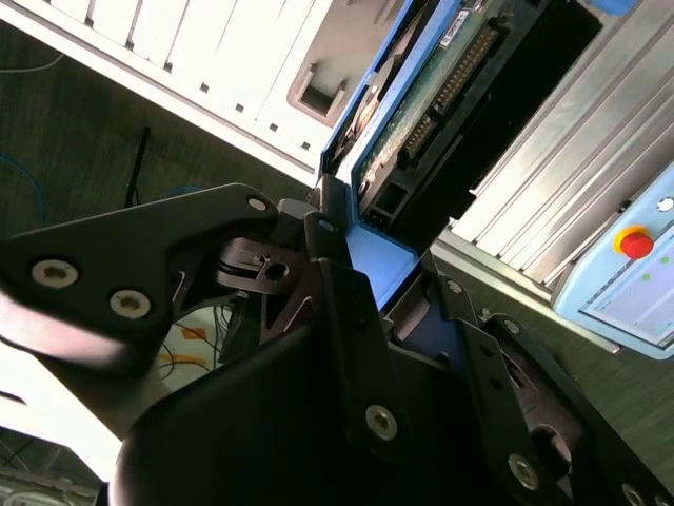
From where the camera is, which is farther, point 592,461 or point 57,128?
point 57,128

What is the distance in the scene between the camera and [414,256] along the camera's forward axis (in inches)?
5.22

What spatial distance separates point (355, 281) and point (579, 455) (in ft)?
0.206

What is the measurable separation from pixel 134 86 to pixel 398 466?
47.0 centimetres

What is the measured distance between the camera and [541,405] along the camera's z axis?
4.12 inches

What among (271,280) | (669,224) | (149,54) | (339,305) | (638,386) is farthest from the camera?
(638,386)

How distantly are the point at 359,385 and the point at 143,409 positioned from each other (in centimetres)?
3.5

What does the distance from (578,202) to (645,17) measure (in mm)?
191

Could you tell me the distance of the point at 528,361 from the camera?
0.363 ft

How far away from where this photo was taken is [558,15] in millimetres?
99

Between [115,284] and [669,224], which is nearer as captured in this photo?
[115,284]

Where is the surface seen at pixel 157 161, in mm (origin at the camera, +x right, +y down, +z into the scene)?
(-568, -283, 1323)

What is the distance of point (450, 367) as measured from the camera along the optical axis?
0.314 feet

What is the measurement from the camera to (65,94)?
122.1cm

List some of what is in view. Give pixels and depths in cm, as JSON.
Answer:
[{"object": "red button", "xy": [636, 246], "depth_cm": 44.5}, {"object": "disk", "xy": [421, 105], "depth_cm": 12.3}]

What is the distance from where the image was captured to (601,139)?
17.67 inches

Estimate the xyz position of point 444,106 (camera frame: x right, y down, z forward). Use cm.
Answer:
(3.0, -3.9, 11.4)

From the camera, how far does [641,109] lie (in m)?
0.431
